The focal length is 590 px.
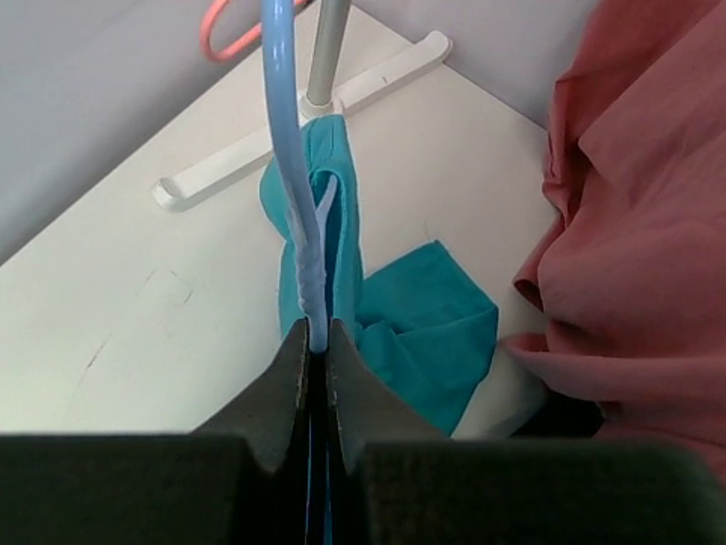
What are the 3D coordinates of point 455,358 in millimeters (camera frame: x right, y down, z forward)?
(80, 76, 528)

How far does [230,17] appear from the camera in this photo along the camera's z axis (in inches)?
24.25

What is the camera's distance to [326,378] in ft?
0.352

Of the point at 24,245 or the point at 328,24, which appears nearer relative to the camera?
the point at 328,24

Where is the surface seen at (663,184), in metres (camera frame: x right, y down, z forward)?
(0.193, -0.057, 0.391)

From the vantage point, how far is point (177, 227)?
555 millimetres

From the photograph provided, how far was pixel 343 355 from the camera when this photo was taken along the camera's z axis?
0.118m

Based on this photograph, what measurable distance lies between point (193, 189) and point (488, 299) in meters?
0.295

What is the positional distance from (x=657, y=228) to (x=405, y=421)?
0.299 m

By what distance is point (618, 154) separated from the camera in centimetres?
46.6

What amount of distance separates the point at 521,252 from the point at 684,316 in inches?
12.30

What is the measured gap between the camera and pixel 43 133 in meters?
0.489

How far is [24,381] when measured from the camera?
48.0cm

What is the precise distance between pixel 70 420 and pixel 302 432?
46.8 centimetres

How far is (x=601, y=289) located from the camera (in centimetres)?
38.1

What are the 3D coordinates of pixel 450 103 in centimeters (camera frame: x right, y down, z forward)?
(9.7, -19.0, 66.5)

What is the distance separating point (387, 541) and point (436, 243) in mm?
554

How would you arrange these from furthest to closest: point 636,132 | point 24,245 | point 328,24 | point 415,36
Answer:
1. point 415,36
2. point 24,245
3. point 328,24
4. point 636,132

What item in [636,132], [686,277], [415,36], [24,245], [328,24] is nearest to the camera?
[686,277]

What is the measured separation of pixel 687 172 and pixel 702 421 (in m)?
0.167

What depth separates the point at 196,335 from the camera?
51.7 cm

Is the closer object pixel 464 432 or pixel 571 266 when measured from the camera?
pixel 571 266

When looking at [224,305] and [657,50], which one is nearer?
[657,50]
